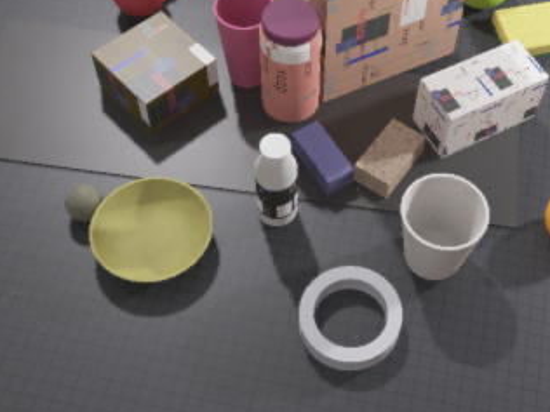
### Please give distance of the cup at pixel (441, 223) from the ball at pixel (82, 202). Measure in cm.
38.2 cm

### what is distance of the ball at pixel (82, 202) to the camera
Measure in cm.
95.0 cm

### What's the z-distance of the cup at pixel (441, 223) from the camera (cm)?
95.0 cm

